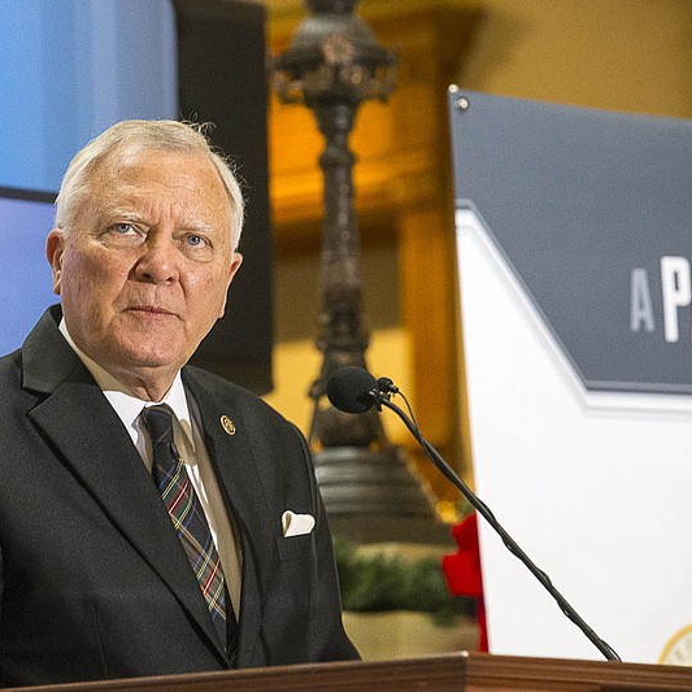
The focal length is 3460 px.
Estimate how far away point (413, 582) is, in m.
8.414
